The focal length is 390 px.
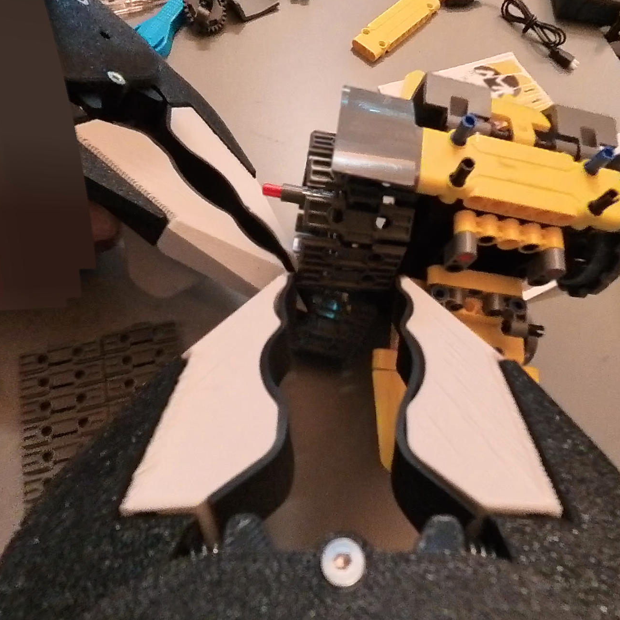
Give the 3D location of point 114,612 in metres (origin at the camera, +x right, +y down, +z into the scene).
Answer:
(-0.023, 0.037, 0.049)

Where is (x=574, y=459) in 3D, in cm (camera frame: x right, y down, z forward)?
(4.8, 2.7, 6.5)

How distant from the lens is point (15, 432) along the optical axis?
0.206m

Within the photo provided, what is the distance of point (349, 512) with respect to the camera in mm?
196

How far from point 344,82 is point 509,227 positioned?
22.2 centimetres

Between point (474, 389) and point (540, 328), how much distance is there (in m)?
0.083

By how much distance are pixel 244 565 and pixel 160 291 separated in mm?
147

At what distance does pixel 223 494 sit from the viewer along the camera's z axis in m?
0.065

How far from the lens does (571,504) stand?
5.8 centimetres

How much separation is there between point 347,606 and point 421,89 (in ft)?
0.496

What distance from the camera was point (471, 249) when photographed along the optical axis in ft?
0.400

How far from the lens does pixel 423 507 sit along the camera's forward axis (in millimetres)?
71

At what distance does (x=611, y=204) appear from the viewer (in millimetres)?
120

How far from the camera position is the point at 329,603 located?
4.8cm

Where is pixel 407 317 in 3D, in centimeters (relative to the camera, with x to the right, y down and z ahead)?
(3.0, 0.2, 11.1)

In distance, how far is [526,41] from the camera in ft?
1.038
